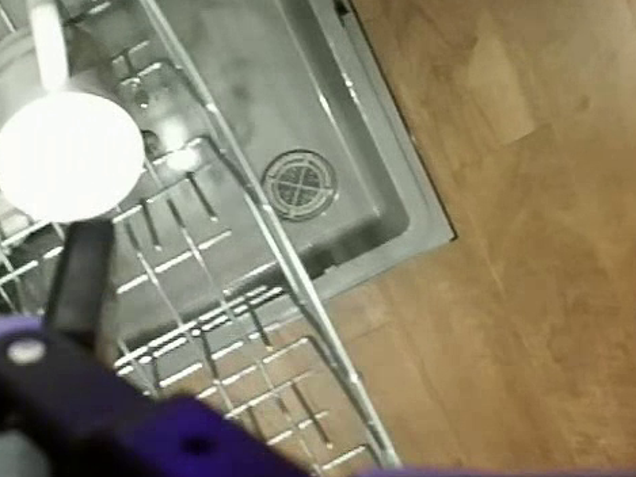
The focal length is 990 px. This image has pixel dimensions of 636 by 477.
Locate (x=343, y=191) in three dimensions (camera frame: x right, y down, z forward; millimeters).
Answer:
(27, -53, 1113)

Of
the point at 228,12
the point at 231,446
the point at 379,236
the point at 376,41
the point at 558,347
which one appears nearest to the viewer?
the point at 231,446

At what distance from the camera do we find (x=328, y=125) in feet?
3.551

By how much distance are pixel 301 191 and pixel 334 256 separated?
0.282ft

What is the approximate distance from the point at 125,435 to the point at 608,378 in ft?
4.955

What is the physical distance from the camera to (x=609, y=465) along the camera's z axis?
1577 mm

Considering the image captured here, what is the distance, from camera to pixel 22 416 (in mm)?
105

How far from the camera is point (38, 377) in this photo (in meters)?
0.110

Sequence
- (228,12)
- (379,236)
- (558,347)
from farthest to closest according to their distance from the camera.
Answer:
(558,347)
(379,236)
(228,12)

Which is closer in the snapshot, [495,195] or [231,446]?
[231,446]

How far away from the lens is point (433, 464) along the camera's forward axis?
150.8 cm

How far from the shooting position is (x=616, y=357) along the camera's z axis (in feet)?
4.988

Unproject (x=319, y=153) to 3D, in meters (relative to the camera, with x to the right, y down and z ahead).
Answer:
(0.000, -0.094, 1.092)

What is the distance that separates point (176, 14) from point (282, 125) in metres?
0.167

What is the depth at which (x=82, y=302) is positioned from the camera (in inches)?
5.04

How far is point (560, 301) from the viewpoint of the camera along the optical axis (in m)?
1.470

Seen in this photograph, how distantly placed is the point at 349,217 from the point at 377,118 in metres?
0.121

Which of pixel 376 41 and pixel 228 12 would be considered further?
pixel 376 41

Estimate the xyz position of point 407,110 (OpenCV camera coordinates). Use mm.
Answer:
(116, -171, 1327)

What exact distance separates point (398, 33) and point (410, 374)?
48.7cm

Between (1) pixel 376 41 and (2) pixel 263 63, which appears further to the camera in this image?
(1) pixel 376 41

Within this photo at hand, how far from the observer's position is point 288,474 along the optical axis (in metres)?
0.091

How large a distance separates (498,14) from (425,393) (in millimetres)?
542
